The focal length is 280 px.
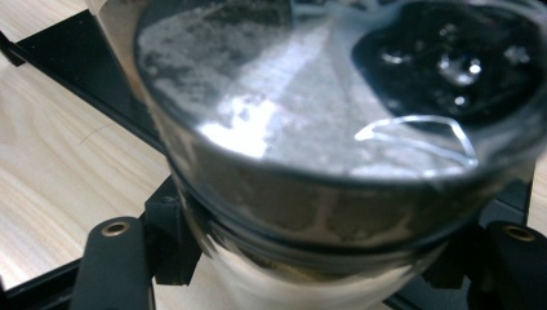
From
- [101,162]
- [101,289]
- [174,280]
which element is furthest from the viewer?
[101,162]

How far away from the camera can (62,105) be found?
23.2 centimetres

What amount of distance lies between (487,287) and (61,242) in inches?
8.10

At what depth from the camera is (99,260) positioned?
0.176 feet

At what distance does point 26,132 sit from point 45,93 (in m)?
0.042

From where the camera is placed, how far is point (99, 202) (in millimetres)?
183

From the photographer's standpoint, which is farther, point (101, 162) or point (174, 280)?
point (101, 162)

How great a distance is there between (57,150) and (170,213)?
19.3cm

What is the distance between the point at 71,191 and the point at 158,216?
159 mm

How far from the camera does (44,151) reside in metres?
0.207

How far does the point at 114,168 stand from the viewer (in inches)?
7.81

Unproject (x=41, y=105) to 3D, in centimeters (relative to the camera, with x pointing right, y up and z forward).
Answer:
(-19.4, 4.1, 23.3)

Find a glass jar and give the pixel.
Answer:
(321, 129)

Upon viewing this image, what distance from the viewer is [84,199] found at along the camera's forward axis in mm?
184

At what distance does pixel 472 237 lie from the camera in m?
0.070

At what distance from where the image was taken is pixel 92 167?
0.200 m

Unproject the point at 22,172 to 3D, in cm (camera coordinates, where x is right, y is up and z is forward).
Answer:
(-17.7, -1.3, 19.7)
